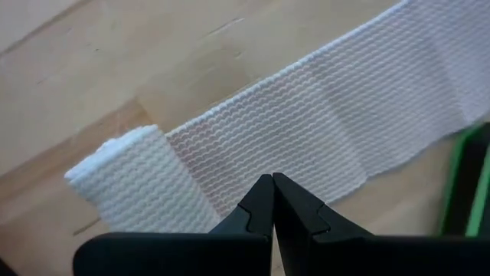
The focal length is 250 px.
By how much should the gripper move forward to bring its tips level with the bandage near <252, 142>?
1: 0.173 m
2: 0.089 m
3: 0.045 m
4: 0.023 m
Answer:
4
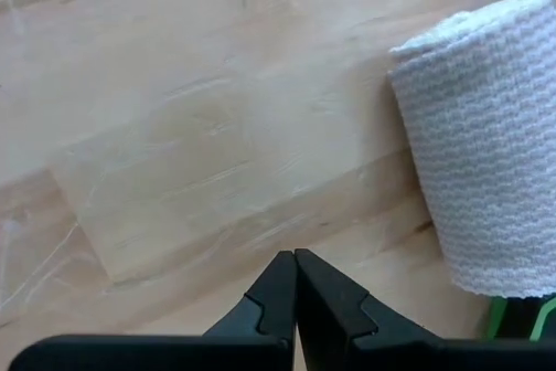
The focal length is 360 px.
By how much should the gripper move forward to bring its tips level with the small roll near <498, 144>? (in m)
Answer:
0.007 m
